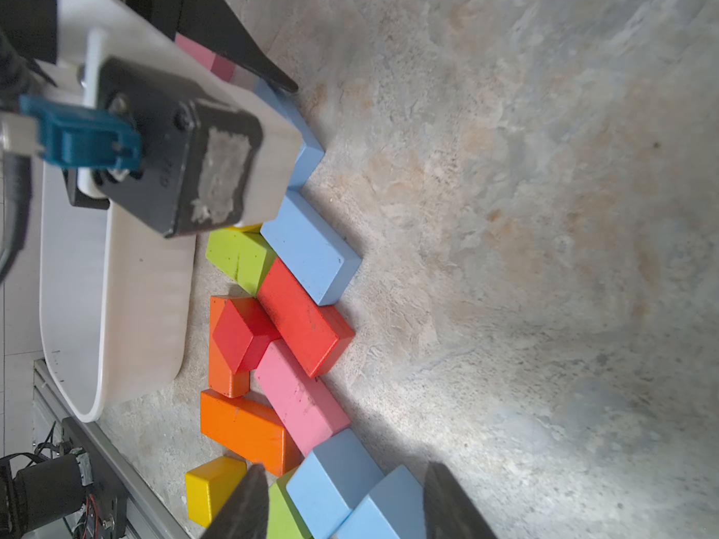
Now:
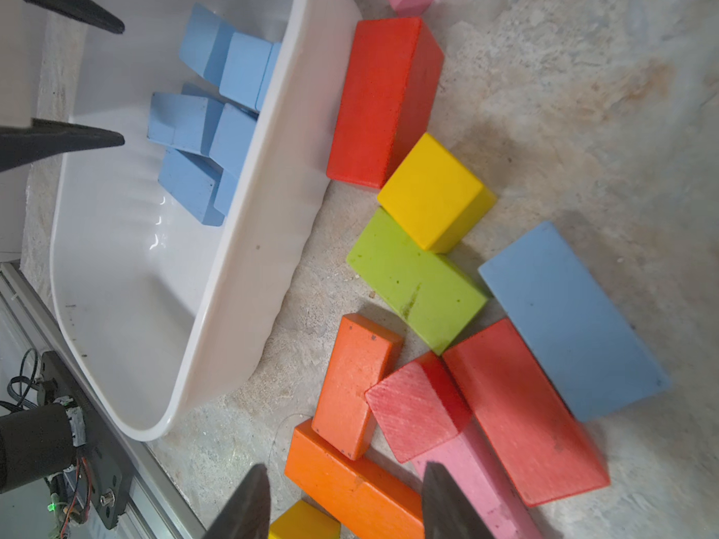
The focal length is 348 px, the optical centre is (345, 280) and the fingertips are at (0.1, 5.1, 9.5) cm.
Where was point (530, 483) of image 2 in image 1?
[308, 360]
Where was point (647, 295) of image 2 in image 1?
[346, 215]
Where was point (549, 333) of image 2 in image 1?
[295, 254]
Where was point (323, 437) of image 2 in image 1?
[214, 389]
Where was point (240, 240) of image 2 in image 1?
[118, 252]
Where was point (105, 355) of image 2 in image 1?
[77, 378]
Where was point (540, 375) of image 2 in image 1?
[297, 284]
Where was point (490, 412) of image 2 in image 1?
[282, 322]
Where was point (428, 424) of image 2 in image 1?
[255, 346]
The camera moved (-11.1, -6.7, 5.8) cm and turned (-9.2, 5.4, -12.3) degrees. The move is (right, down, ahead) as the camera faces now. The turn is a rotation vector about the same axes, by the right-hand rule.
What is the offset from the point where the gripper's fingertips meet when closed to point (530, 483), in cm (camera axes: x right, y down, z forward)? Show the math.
Match in image 1: (308, 360)
Lens distortion: small
With the camera's turn undone = (308, 360) rotated by (9.2, -5.4, 12.3) degrees = (265, 291)
Shift in x = 265 - 530 = -265 px
Pixels from centre = 265 - 345 = -80 px
Depth = (focal length * move right - pixels from centre * move ahead) / shift = (348 * (-11.1) - (-80) * 5.8) / (-265) = (-3862.8 - (-464)) / (-265) = -3398.8 / (-265) = 12.8 cm
Right of the camera: about 6.8 cm
Down from the camera: about 7.0 cm
Offset = (right, down, depth) - fingertips = (6.8, 7.0, 12.8) - (0.1, 5.1, 9.5) = (6.7, 1.9, 3.3) cm
Between the fingers? no
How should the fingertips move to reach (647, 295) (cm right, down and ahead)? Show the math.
Match in image 1: (346, 215)
Lens distortion: small
With the camera's turn undone = (346, 215) rotated by (9.2, -5.4, 12.3) degrees = (333, 153)
Shift in x = 333 - 647 = -314 px
Pixels from centre = 333 - 345 = -12 px
Depth = (focal length * move right - pixels from centre * move ahead) / shift = (348 * (-11.1) - (-12) * 5.8) / (-314) = (-3862.8 - (-69.6)) / (-314) = -3793.2 / (-314) = 12.1 cm
Right of the camera = (x - centre x) * depth / focal length = (647 - 345) * 12.1 / 348 = 10.5 cm
Down from the camera = (y - centre y) * depth / focal length = (295 - 280) * 12.1 / 348 = 0.5 cm
Offset = (right, down, depth) - fingertips = (10.5, 0.5, 12.1) - (0.1, 5.1, 9.5) = (10.4, -4.6, 2.6) cm
Between the fingers? no
